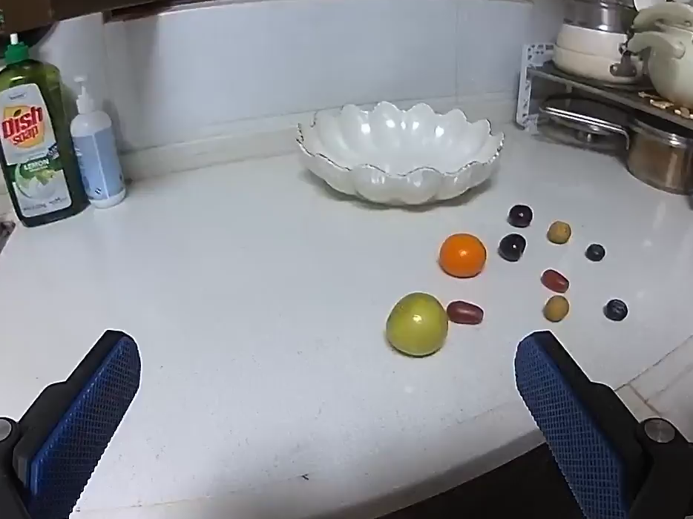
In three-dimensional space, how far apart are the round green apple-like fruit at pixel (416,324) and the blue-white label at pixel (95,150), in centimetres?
47.1
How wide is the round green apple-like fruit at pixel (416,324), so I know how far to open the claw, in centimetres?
4.6
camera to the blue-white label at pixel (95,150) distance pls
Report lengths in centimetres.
55.6
